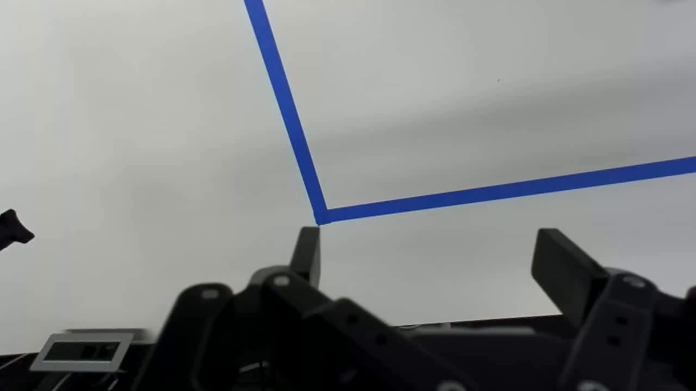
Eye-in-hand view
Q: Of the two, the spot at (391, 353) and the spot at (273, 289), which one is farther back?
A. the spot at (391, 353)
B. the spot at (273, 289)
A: B
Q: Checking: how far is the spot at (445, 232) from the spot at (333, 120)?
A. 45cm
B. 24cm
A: B
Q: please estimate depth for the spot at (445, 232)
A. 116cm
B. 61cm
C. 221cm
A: B
